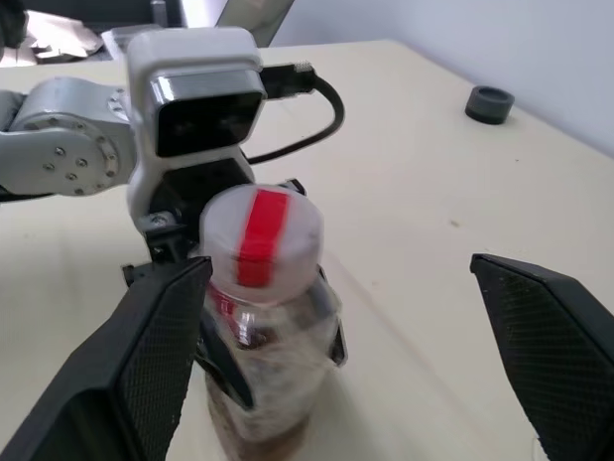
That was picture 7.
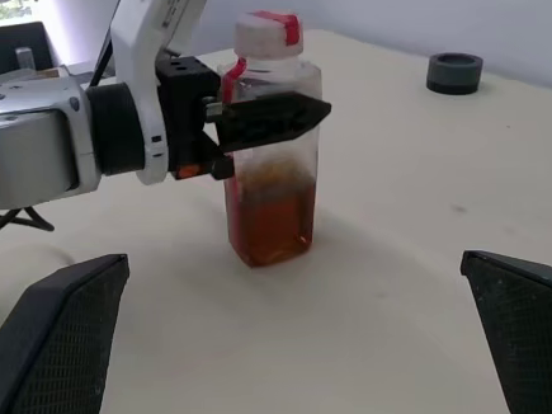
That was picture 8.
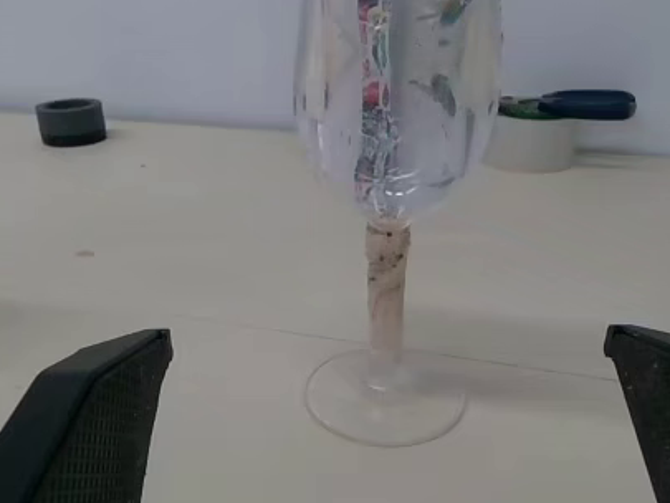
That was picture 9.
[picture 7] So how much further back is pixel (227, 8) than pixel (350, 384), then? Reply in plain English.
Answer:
My estimate is 84.4 cm.
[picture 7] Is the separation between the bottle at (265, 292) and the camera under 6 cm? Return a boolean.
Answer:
False
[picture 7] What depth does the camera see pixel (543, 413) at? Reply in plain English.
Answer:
It's about 7.5 cm away.
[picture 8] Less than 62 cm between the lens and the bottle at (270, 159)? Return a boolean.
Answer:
True
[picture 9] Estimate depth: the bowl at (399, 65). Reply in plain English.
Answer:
The camera is 20.5 cm from the bowl at (399, 65).
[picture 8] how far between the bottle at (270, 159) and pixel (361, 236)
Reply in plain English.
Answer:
About 10.0 cm apart.
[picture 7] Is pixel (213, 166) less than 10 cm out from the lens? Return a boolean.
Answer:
False
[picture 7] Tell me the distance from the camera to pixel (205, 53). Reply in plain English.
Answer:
About 14.0 cm from the camera.
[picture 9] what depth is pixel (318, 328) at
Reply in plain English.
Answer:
Depth: 32.0 cm.
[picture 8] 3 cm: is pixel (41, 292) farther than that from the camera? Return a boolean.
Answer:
True
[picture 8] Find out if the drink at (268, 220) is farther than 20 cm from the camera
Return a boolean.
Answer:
True
